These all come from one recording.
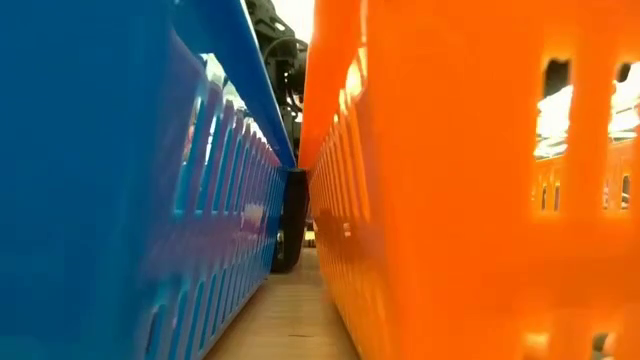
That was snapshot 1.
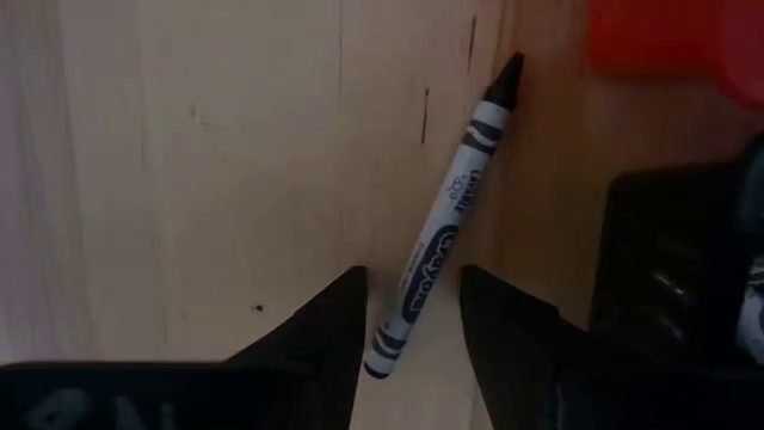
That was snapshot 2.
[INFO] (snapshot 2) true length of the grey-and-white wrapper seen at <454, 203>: 7.7 centimetres
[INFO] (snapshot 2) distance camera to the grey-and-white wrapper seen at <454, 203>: 9.4 centimetres
